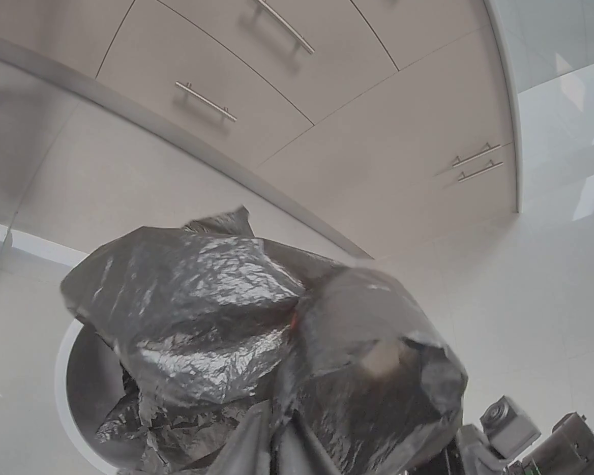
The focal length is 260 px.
How far off is the spot at (x=143, y=156) from whoever took this picture? Close to 23.4 inches.
Not the pixel distance, the real one: how far is the spot at (x=217, y=194) from the spot at (x=498, y=336)? 42.4 inches
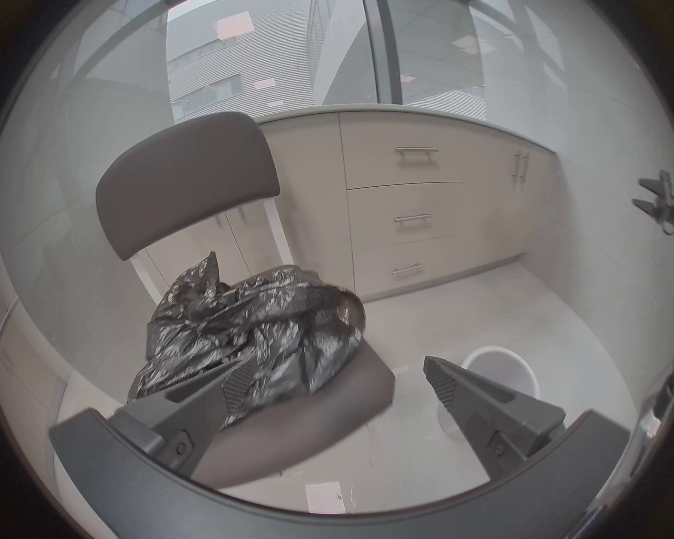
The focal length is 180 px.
How far off is the spot at (x=410, y=313) from whoever took this picture? Close to 31.6 inches.
Not the pixel distance, the real one: how far is the spot at (x=418, y=317) from the spot at (x=282, y=324)? 28.3 inches
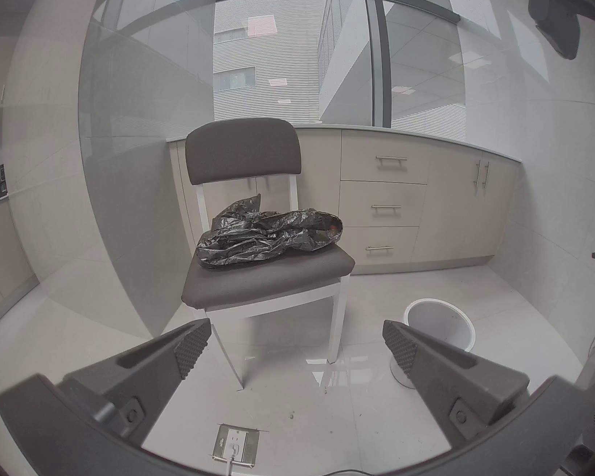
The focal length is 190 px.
How far off is the spot at (x=259, y=266) from whoever took this picture? Close to 14.9 inches.
Not the pixel distance, the real one: how far is the spot at (x=372, y=258) from the spot at (x=185, y=150)? 38.6 inches
